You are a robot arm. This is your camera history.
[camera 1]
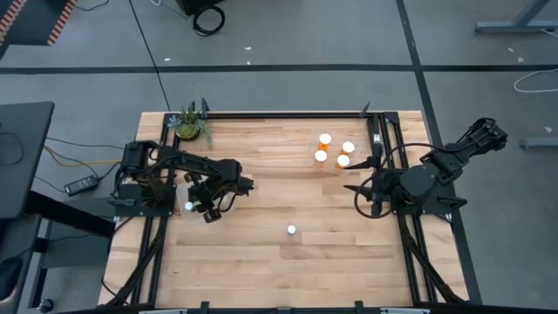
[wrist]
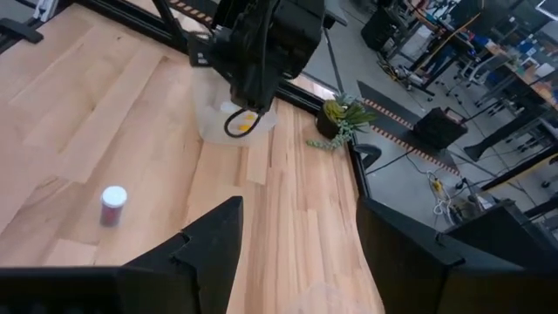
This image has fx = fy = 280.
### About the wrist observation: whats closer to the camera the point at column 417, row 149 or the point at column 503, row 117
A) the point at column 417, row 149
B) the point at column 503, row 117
A)

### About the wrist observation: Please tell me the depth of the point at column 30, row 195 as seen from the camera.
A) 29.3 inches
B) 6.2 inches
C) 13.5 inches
C)

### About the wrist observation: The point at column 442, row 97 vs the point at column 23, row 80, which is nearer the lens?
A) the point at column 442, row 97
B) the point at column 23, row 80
B)

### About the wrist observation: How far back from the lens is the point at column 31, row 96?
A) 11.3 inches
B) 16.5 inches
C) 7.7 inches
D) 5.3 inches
B)

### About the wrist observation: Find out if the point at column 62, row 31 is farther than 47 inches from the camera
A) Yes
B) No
B)

